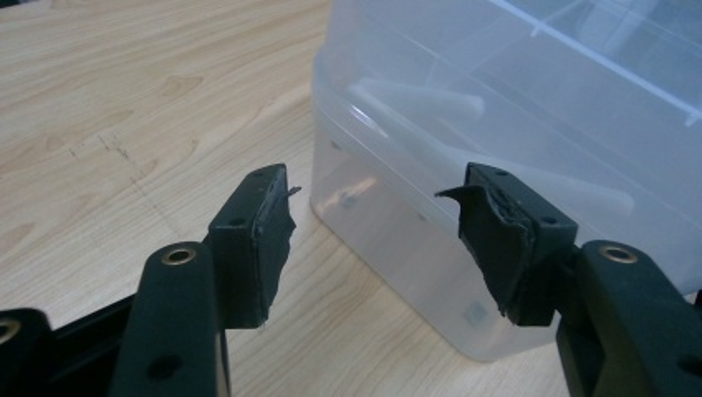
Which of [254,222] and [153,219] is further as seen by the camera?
[153,219]

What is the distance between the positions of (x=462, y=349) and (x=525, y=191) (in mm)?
162

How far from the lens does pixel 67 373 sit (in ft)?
0.198

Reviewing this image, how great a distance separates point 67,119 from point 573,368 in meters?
0.346

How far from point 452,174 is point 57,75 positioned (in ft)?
1.108

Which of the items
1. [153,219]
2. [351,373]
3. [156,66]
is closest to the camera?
[351,373]

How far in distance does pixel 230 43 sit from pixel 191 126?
12.0cm

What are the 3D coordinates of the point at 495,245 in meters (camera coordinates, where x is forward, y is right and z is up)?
(0.088, 0.036, -0.012)

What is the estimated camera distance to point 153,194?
0.250 m

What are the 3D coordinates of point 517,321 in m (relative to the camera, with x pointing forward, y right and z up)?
(0.083, 0.039, -0.029)

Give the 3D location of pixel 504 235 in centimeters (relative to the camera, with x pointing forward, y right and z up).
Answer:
(8.5, 3.7, -0.9)

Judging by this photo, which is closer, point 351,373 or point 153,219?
point 351,373

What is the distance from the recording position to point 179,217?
0.799 ft

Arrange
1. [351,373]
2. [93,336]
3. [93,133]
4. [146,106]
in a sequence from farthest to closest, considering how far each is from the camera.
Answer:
1. [146,106]
2. [93,133]
3. [351,373]
4. [93,336]

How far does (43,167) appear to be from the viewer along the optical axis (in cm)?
24.9

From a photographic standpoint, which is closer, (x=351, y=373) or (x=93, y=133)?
(x=351, y=373)

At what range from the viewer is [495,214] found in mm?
88

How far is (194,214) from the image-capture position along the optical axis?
0.809 ft

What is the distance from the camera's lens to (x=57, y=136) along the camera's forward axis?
10.43 inches

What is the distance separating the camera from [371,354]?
0.700 ft

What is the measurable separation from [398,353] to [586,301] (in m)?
0.167

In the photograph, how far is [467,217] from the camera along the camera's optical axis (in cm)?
10.3

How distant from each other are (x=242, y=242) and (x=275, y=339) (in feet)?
0.502
